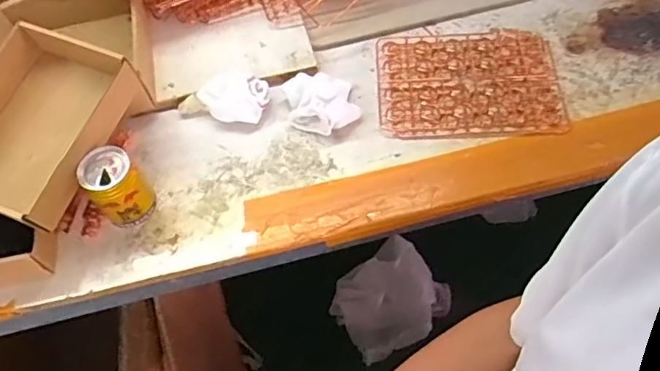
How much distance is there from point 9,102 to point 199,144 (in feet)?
0.732

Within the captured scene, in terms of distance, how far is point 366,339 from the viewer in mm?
1182

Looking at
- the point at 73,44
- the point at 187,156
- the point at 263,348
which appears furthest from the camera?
the point at 263,348

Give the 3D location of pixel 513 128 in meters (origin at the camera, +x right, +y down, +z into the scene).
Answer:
(0.232, -0.072, 0.707)

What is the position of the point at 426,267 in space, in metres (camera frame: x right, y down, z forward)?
(0.206, 0.175, 1.189)

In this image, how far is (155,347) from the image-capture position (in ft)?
3.020

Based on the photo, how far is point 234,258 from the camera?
653mm

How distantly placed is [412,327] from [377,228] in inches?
21.62

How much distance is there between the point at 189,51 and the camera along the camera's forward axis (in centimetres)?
79.1

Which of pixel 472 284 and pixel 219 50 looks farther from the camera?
pixel 472 284

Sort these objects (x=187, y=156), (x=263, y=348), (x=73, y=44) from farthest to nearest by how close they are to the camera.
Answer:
(x=263, y=348), (x=187, y=156), (x=73, y=44)

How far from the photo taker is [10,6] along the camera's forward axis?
78.2 cm

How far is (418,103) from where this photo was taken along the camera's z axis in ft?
2.410

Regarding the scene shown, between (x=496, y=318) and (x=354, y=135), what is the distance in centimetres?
30.0

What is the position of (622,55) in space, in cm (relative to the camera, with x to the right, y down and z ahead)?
(39.0, -17.3, 74.5)

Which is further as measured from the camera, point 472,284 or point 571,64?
point 472,284

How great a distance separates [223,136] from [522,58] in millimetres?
411

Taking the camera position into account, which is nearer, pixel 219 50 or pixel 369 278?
pixel 219 50

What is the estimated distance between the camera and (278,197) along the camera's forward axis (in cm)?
68.9

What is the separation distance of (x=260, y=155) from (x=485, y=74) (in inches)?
12.53

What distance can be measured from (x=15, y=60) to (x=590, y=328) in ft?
2.160

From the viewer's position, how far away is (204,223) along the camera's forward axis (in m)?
0.675

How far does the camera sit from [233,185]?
0.699 metres
